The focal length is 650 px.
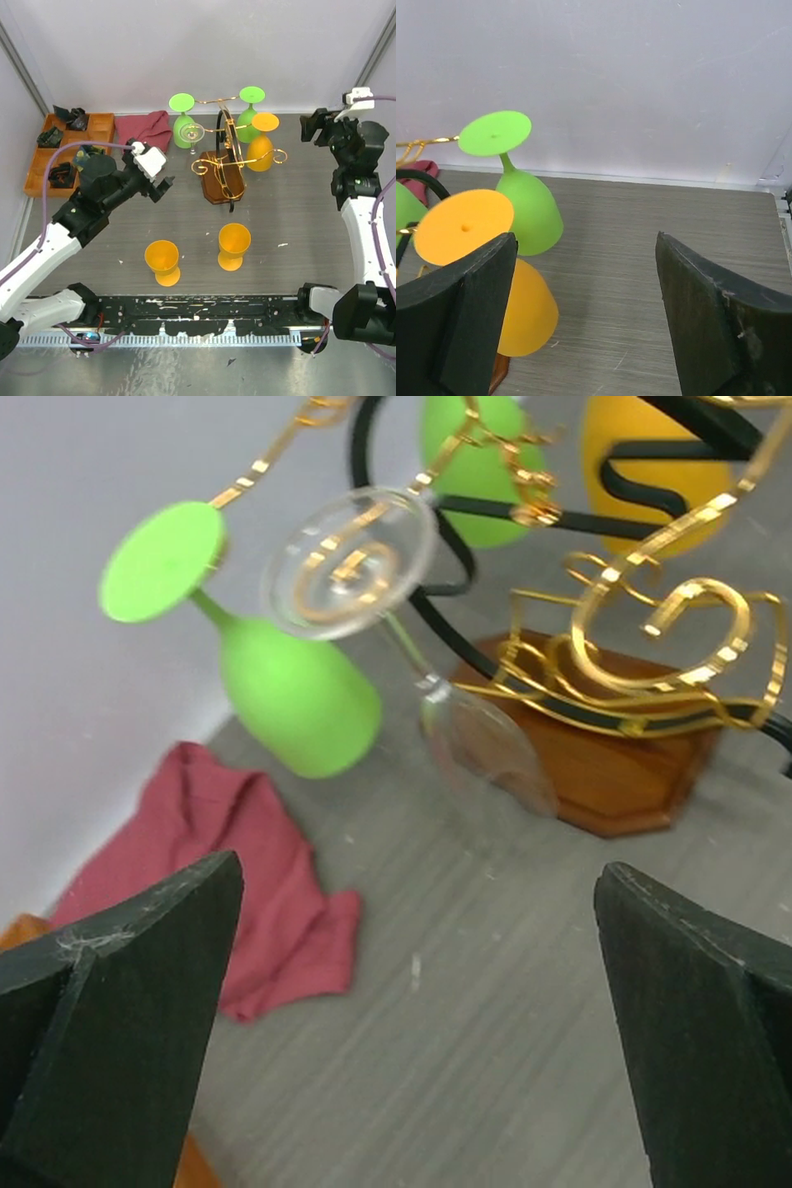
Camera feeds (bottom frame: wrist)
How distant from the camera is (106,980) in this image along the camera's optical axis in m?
0.089

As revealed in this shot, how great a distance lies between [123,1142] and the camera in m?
0.094

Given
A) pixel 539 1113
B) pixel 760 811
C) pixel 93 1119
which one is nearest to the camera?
pixel 93 1119

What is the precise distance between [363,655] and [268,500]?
16.4 centimetres

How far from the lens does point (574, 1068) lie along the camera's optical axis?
375 mm

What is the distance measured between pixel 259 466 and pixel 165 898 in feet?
0.991

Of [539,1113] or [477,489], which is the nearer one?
[539,1113]

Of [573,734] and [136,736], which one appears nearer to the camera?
[573,734]

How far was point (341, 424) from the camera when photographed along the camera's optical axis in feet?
1.979

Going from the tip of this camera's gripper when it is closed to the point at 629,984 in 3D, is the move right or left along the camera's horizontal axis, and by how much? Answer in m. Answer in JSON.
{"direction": "right", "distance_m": 0.040}

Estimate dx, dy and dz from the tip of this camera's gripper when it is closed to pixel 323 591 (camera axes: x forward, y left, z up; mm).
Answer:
(87, 31, 90)

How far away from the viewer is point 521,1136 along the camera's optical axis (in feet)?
1.217

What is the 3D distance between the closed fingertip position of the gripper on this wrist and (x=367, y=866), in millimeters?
352

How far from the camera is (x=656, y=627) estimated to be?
0.169 m

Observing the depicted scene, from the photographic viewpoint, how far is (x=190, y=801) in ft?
1.906

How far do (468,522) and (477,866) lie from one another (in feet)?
0.797

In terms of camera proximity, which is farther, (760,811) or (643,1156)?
(760,811)

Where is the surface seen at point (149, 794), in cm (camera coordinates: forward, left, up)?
(58.9, 22.1, -0.2)

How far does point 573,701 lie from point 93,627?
0.396 metres

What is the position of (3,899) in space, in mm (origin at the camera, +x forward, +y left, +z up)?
(608, 361, -100)

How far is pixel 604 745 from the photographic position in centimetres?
44.4

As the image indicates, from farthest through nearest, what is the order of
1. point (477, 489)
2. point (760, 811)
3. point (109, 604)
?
point (477, 489), point (760, 811), point (109, 604)

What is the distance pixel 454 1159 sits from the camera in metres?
0.380

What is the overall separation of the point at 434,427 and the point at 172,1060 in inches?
16.32

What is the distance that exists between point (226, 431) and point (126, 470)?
3.60 inches

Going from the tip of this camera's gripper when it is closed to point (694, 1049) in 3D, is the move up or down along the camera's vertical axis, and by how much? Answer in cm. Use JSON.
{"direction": "down", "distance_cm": 2.1}

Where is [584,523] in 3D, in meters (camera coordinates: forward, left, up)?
(0.292, -0.087, 0.123)
